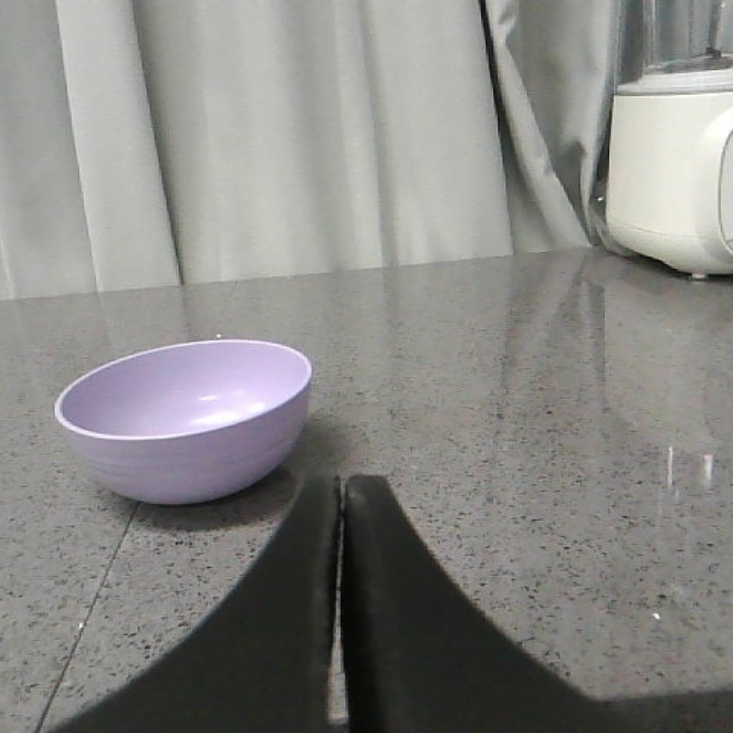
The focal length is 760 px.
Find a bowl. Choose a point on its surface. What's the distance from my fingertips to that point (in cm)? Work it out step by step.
Where the fingertips would meet: pixel (343, 534), depth ≈ 12.0 cm
Bowl: pixel (142, 420), depth ≈ 44.6 cm
Ahead = object depth - fingertip depth = 44.6 - 12.0 = 32.6 cm
Right of the fingertips ≈ -11.7 cm
Down from the fingertips ≈ 1.4 cm
Straight-line distance = sqrt(ahead^2 + right^2 + down^2) = sqrt(32.6^2 + (-11.7)^2 + 1.4^2) = 34.7 cm
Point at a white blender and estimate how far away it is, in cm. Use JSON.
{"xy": [720, 184], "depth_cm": 63.5}
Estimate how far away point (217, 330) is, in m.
0.692
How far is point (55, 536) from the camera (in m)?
0.381
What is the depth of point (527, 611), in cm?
29.9
